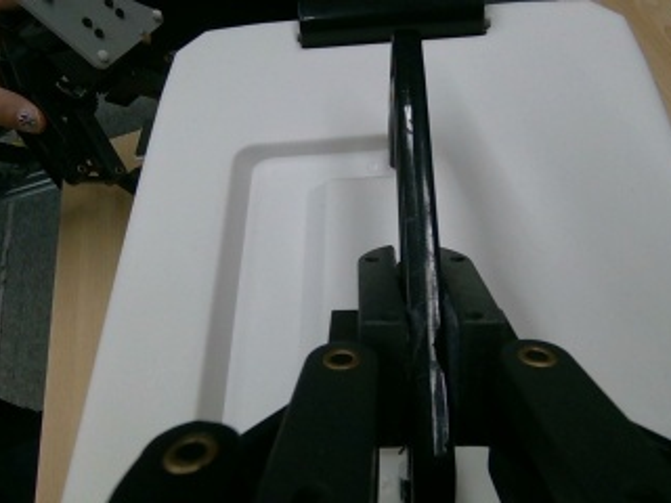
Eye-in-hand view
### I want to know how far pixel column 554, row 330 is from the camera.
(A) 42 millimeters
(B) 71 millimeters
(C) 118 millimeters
(C)

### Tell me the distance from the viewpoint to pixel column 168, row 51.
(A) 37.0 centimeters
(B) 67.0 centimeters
(A)

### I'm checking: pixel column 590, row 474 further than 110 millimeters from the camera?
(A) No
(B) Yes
(A)

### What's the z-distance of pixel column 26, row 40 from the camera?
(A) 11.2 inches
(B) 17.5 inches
(A)

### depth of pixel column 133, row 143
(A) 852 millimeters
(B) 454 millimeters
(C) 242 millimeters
(B)

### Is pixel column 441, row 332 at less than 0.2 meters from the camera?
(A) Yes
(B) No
(A)

